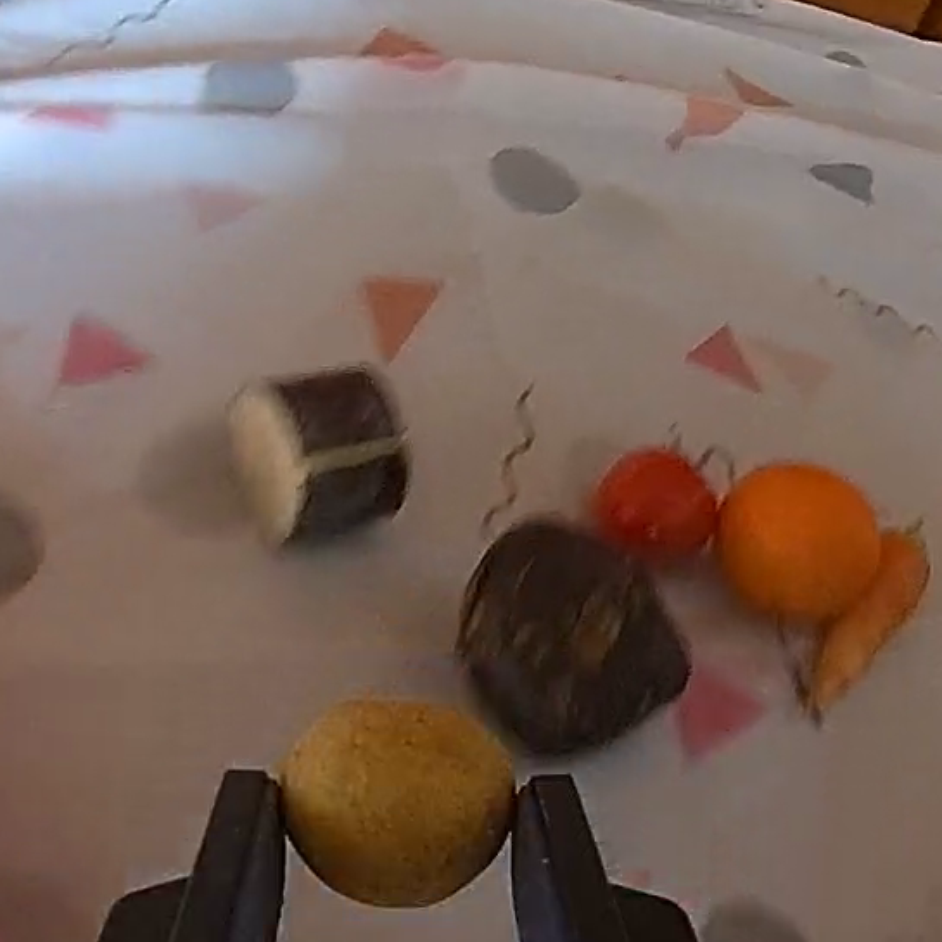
Q1. For my lab report, what is the width of the small yellow-green fruit at (396, 790)? [cm]
A1. 2.5 centimeters

Q2. Which has the larger distance to the camera, the carrot or the small yellow-green fruit at (396, 790)?
A2. the carrot

